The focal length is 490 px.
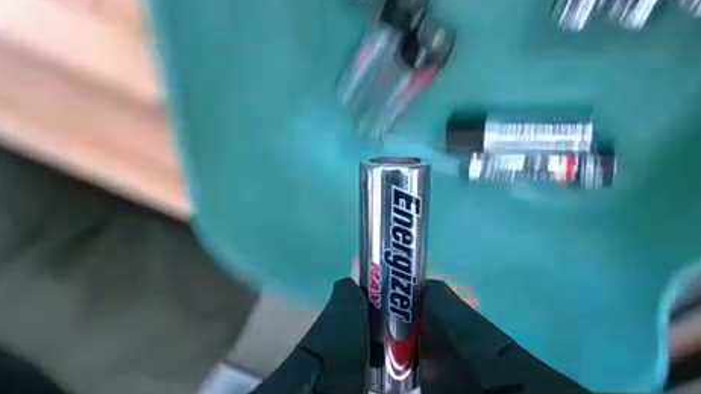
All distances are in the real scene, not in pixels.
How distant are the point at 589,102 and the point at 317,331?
126mm

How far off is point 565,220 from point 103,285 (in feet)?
0.99

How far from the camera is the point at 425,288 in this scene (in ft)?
0.32

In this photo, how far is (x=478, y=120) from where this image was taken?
18.1 centimetres

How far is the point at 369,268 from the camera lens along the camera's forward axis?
9.2cm

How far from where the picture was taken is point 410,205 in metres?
0.09

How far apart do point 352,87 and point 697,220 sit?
0.379ft

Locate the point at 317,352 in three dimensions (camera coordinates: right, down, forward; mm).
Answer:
(-5, 23, 71)

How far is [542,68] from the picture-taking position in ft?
0.52

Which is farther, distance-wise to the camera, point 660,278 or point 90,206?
point 90,206

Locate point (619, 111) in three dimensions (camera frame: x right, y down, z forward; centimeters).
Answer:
(8.5, -2.7, 15.6)

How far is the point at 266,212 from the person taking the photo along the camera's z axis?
0.17 m

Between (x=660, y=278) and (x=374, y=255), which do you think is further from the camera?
(x=660, y=278)

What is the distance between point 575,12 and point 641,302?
0.296ft

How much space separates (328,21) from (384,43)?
0.070ft

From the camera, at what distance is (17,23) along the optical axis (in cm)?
23.0

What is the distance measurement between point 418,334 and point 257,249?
8.7 cm

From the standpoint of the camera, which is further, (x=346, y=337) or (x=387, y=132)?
(x=387, y=132)

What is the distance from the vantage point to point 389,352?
3.65 inches

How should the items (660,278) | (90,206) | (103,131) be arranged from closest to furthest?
(660,278) < (103,131) < (90,206)

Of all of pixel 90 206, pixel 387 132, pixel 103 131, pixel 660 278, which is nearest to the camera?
pixel 660 278

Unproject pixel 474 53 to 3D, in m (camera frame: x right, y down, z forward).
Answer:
(0.041, -0.047, 0.165)

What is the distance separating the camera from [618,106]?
6.11 inches
